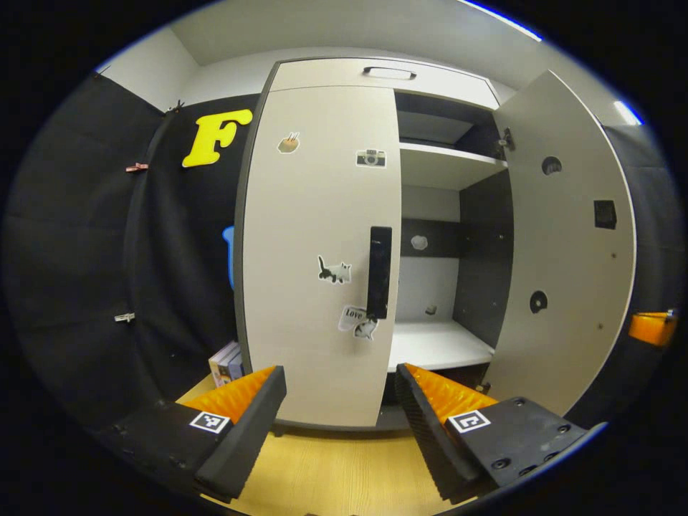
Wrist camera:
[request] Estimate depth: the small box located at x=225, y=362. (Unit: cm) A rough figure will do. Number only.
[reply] 48
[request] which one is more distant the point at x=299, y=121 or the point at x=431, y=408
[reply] point at x=299, y=121
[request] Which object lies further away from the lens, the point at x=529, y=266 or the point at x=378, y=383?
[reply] point at x=378, y=383
